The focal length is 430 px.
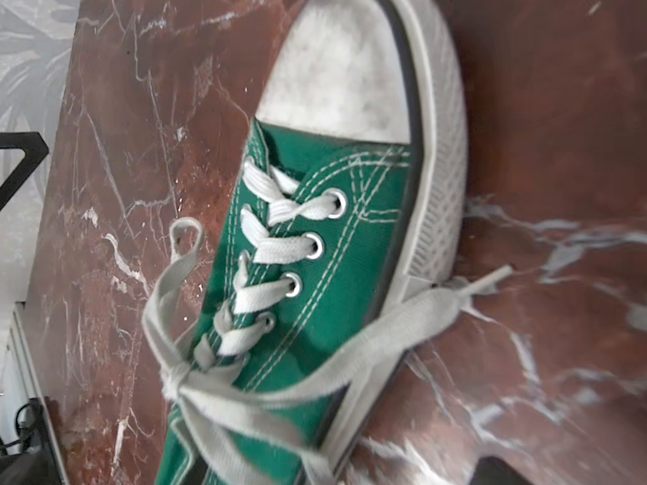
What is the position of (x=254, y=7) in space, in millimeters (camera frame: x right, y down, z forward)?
(-42, -130, 246)

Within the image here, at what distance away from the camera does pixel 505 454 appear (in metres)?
0.140

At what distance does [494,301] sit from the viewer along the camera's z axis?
14.5 cm

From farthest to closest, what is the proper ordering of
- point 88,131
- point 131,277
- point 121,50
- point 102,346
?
point 88,131 → point 121,50 → point 102,346 → point 131,277

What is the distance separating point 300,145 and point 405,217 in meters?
0.046

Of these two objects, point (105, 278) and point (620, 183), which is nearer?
point (620, 183)

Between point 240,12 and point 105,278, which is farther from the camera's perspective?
point 105,278

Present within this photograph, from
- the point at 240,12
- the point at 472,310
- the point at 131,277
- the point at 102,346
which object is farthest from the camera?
the point at 102,346

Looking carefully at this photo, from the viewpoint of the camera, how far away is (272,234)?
0.155 metres

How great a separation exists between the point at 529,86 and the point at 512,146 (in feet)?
0.058

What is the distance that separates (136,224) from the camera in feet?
1.107

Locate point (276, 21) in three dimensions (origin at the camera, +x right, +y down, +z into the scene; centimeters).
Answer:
(-2.7, -11.4, 23.1)

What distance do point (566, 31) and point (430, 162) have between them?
0.188 feet

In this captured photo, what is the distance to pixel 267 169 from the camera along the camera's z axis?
16.0cm

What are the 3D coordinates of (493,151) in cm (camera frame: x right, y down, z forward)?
(5.3, -2.8, 14.9)

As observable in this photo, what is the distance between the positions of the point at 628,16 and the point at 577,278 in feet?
0.221

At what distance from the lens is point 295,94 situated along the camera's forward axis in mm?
153

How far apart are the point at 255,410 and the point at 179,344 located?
0.046 m

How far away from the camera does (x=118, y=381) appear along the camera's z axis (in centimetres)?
33.4

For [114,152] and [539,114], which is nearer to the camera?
[539,114]

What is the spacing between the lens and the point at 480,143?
0.499 ft

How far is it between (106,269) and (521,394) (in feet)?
1.155

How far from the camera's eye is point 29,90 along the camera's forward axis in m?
0.561
